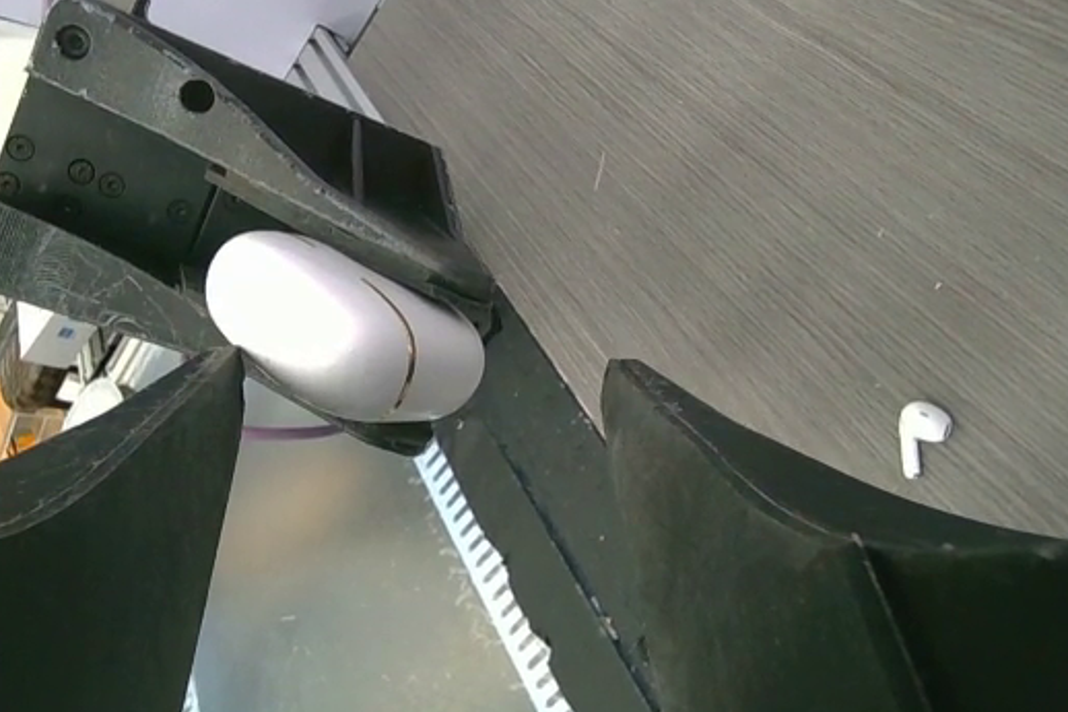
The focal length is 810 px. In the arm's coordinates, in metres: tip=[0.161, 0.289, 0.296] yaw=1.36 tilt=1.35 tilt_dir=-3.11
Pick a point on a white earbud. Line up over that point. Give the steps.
White earbud: pixel (922, 422)
Going straight down, the gripper lands at: (418, 373)
Offset right in the picture ≈ 0.009 m
Offset up in the picture ≈ 0.026 m (as if seen from straight overhead; perspective puts the point's pixel below the landing spot)
Picture right, in the arm's axes = (cos(yaw), sin(yaw)) = (cos(1.36), sin(1.36)) = (0.209, 0.978)
Picture up, in the arm's axes = (-sin(yaw), cos(yaw)) = (-0.978, 0.209)
Move = offset right * picture right + offset up * picture up = 0.009 * (0.209, 0.978) + 0.026 * (-0.978, 0.209) = (-0.024, 0.014) m
Target = tip + move = (0.161, 0.289) + (-0.024, 0.014) = (0.137, 0.303) m
Distance to move = sqrt((-0.024)^2 + 0.014^2) = 0.028 m
Lined up before the move (within 0.02 m)? 0.028 >= 0.02, so no
